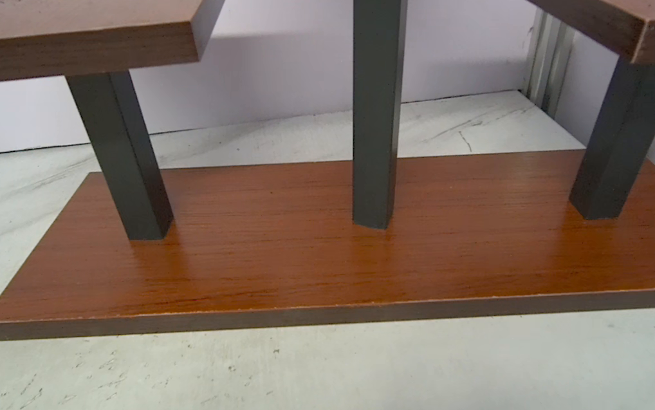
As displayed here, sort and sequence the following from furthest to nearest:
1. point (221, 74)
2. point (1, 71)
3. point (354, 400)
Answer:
point (221, 74)
point (354, 400)
point (1, 71)

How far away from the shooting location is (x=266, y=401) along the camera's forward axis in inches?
8.88

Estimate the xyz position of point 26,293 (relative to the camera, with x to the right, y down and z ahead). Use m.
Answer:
(-0.184, 0.051, 0.270)

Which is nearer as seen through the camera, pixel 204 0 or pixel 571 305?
pixel 204 0

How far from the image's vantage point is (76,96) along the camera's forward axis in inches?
9.55

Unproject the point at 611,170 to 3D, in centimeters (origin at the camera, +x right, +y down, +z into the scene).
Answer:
(18.0, -2.0, 26.8)

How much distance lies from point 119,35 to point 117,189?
131 millimetres

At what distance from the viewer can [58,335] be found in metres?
0.26

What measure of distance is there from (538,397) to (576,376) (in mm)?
26

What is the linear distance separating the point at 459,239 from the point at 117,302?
21.8 centimetres

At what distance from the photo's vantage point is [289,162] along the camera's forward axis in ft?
1.31

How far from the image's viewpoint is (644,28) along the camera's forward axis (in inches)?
6.21

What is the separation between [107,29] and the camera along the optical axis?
170 mm

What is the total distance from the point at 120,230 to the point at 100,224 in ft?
0.07

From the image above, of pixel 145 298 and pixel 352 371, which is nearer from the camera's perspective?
pixel 352 371

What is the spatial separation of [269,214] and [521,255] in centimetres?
17.4

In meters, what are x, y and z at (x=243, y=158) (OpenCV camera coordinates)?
(-0.079, -0.042, 0.410)

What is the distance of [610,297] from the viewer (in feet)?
0.81

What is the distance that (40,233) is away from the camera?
343mm

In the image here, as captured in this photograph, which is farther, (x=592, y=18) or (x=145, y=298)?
(x=145, y=298)

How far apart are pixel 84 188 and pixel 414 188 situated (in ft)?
0.87

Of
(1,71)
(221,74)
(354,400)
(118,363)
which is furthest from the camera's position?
(221,74)

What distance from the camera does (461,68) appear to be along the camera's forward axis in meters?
0.46
